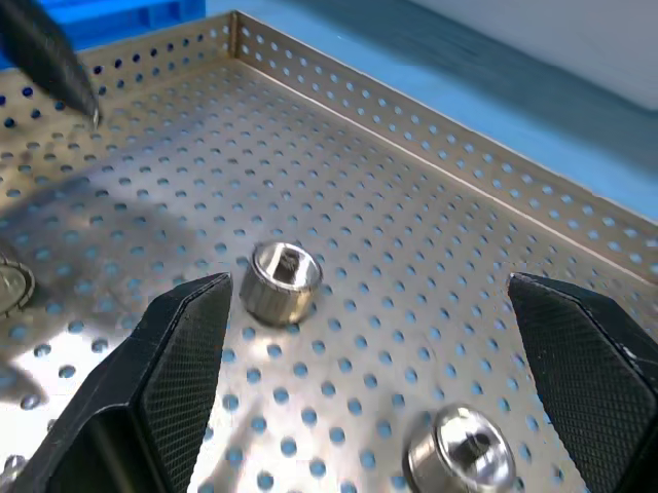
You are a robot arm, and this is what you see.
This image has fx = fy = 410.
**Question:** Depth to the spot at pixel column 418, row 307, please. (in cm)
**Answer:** 21.6

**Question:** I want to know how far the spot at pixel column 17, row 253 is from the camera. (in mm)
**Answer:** 187

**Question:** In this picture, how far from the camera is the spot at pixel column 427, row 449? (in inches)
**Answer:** 6.2

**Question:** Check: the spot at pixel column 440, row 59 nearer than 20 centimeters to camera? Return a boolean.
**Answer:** False

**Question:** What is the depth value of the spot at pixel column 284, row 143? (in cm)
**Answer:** 28.2

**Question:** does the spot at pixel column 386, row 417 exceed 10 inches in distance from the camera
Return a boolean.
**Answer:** False

